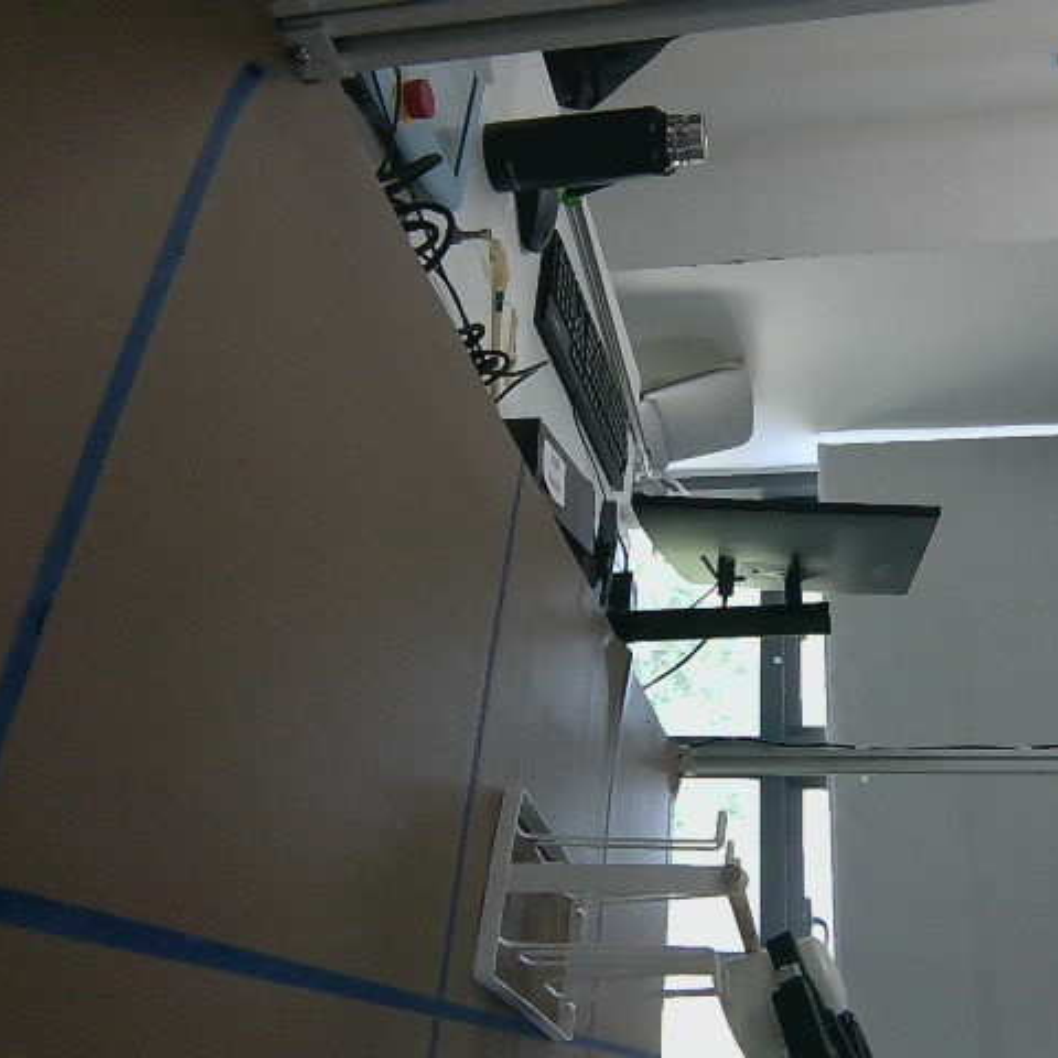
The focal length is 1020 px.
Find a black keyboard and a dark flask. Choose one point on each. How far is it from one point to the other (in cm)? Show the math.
Black keyboard: pixel (580, 358), depth: about 134.7 cm
Dark flask: pixel (644, 142), depth: about 102.8 cm
Offset across the image: about 18.5 cm
Depth offset = 134.7 - 102.8 = 31.9 cm
Total distance = sqrt(offset across the image^2 + depth offset^2) = sqrt(18.5^2 + 31.9^2) = 36.9 cm
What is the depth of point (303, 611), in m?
0.477
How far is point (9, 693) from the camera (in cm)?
30.9
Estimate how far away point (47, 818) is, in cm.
32.1
